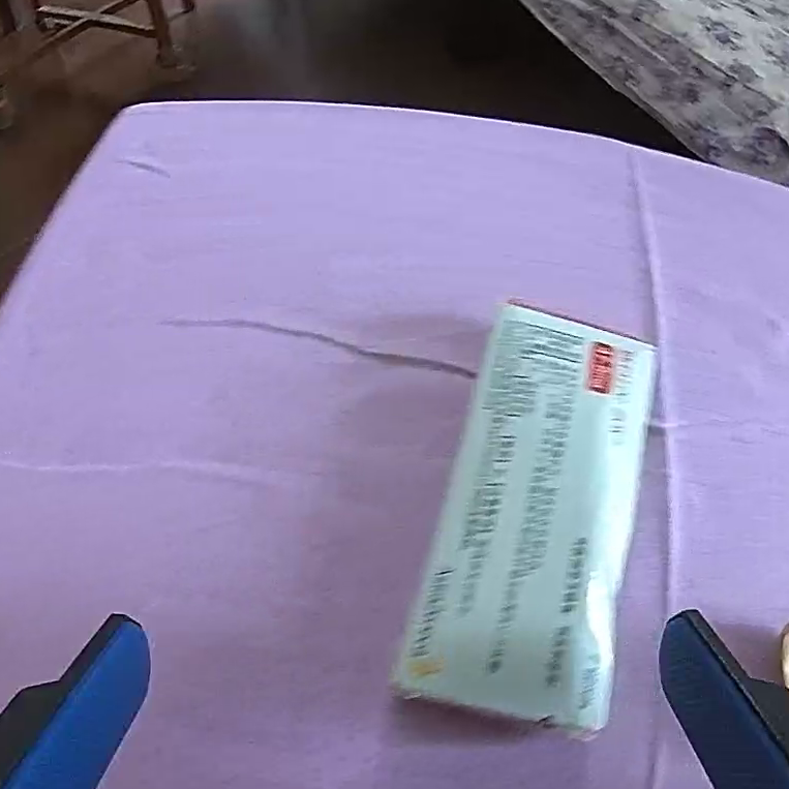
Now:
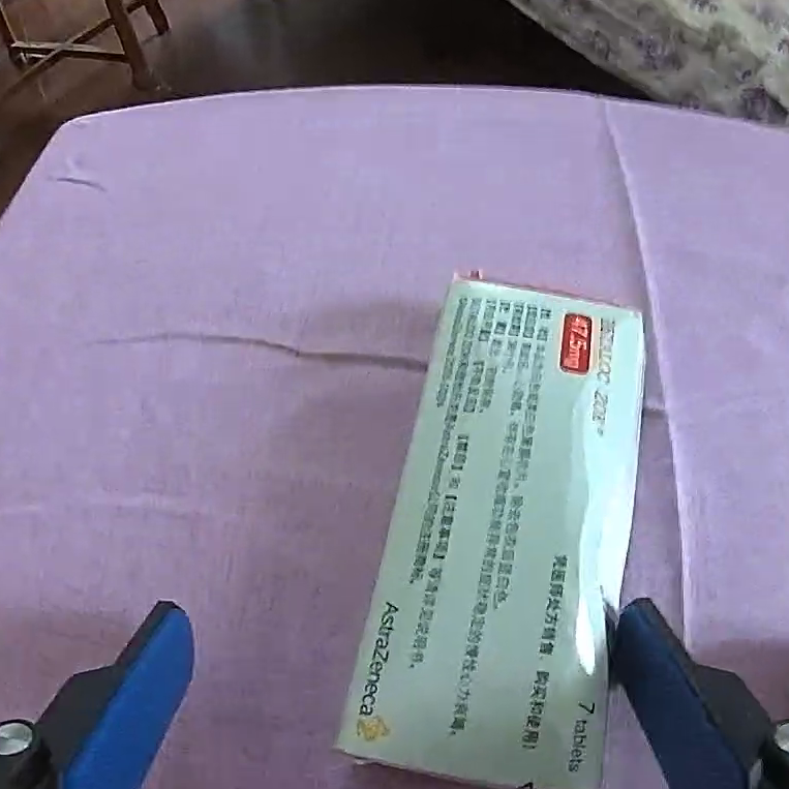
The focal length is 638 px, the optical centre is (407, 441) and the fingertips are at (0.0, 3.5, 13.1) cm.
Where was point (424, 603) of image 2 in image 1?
[471, 567]
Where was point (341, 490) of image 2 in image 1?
[397, 471]
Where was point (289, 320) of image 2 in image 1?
[349, 320]
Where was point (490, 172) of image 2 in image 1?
[531, 207]
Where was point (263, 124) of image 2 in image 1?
[324, 135]
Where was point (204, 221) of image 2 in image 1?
[271, 223]
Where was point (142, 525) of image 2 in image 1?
[211, 488]
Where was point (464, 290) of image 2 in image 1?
[511, 314]
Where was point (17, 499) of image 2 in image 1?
[88, 458]
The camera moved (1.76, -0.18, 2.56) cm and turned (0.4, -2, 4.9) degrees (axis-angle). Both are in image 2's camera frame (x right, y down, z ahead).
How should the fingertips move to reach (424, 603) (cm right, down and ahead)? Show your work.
Same point in image 1: (471, 567)
Lens distortion: small
With the camera's turn undone = (471, 567) rotated by (-0.4, 2, -4.9) degrees = (504, 565)
Shift in x = 504 − 424 = 80 px
Pixels from centre = 504 − 407 = 97 px
Depth = (focal length × move right − pixels from centre × move ahead) ÷ shift = (638 × 1.76 − 97 × 2.56) ÷ 80 = (1122.88 − 248.32) ÷ 80 = 874.56 ÷ 80 = 10.9 cm
Right of the camera = (x − centre x) × depth ÷ focal length = (424 − 407) × 10.9 ÷ 638 = 0.3 cm
Down from the camera = (y − centre y) × depth ÷ focal length = (603 − 441) × 10.9 ÷ 638 = 2.8 cm
Offset = (right, down, depth) − fingertips = (0.3, 2.8, 10.9) − (0.0, 3.5, 13.1) = (0.3, -0.7, -2.2) cm
Between the fingers? maybe
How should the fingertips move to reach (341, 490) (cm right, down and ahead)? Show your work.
Same point in image 1: (397, 471)
Lens distortion: small
With the camera's turn undone = (397, 471) rotated by (-0.4, 2, -4.9) degrees = (422, 475)
Shift in x = 422 − 341 = 81 px
Pixels from centre = 422 − 407 = 15 px
Depth = (focal length × move right − pixels from centre × move ahead) ÷ shift = (638 × 1.76 − 15 × 2.56) ÷ 81 = (1122.88 − 38.4) ÷ 81 = 1084.48 ÷ 81 = 13.4 cm
Right of the camera = (x − centre x) × depth ÷ focal length = (341 − 407) × 13.4 ÷ 638 = -1.4 cm
Down from the camera = (y − centre y) × depth ÷ focal length = (490 − 441) × 13.4 ÷ 638 = 1.0 cm
Offset = (right, down, depth) − fingertips = (-1.4, 1.0, 13.4) − (0.0, 3.5, 13.1) = (-1.4, -2.5, 0.3) cm
Between the fingers? no
